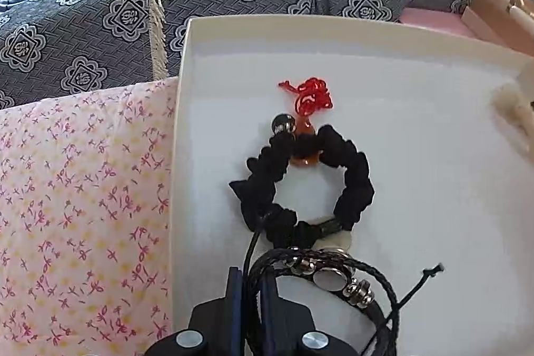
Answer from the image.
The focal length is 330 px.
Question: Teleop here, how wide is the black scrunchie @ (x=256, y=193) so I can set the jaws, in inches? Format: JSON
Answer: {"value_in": 2.6}

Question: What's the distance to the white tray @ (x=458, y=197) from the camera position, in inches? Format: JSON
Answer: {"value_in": 6.6}

